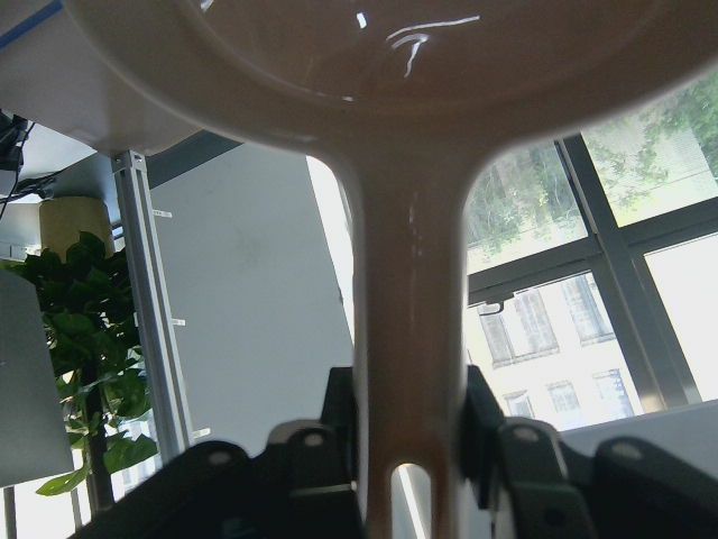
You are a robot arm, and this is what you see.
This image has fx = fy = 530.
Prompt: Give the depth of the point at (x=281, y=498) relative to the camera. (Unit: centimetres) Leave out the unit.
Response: 10.0

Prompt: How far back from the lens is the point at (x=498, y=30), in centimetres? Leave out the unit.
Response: 17.8

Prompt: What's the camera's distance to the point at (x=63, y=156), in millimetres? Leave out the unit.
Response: 832

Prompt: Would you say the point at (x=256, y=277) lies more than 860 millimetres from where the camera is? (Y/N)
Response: Y.

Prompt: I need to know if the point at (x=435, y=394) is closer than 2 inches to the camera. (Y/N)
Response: N.

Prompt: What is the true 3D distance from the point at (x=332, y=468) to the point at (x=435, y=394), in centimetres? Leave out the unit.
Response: 5.3

